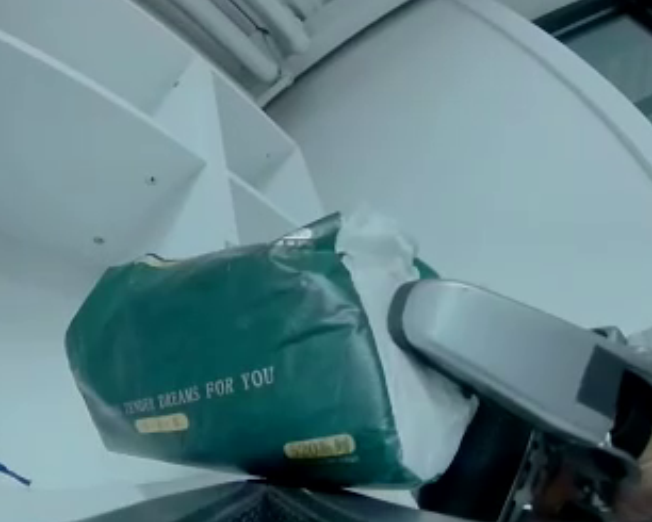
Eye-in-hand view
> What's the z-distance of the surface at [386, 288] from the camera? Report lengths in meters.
0.107 m
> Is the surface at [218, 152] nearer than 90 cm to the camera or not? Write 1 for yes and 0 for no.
1
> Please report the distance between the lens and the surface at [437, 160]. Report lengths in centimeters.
91.6 cm
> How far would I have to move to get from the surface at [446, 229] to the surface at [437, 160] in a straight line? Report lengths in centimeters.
21.8 cm
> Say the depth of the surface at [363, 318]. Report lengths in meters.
0.083 m
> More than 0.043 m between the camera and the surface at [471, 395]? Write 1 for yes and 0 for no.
1
